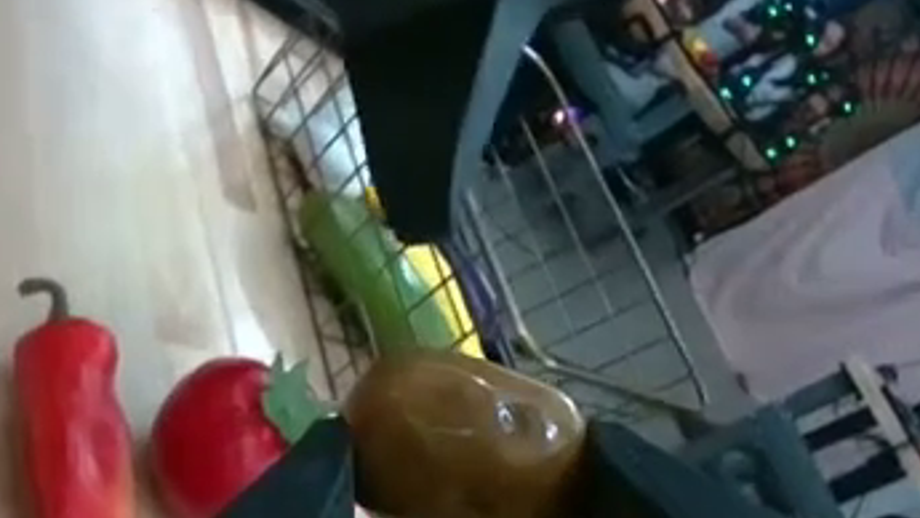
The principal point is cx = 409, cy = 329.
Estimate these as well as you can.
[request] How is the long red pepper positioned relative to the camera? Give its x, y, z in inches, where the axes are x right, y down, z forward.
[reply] (-4.3, 0.5, 11.3)
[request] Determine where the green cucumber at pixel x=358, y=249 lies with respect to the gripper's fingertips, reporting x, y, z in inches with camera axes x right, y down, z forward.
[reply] (-1.3, -2.2, 14.2)
